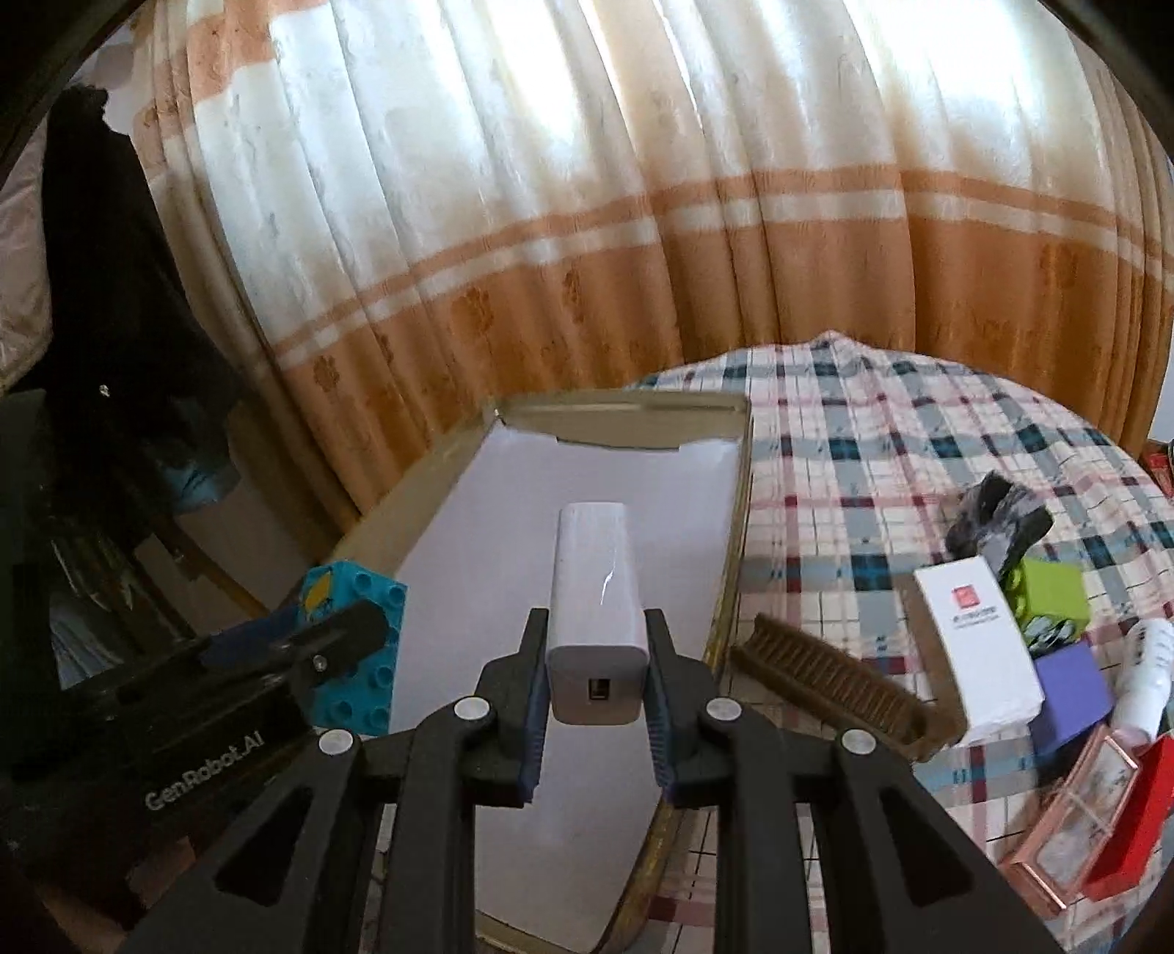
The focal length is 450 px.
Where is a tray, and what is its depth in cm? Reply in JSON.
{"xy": [583, 463], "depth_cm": 30.5}
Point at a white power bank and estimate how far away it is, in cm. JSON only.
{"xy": [596, 587], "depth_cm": 10.3}
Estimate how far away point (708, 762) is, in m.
0.07
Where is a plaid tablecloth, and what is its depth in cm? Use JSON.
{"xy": [866, 440], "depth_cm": 26.6}
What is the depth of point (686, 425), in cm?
28.6
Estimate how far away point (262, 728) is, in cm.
6.6
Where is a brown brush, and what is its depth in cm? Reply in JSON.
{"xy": [829, 682], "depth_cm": 14.5}
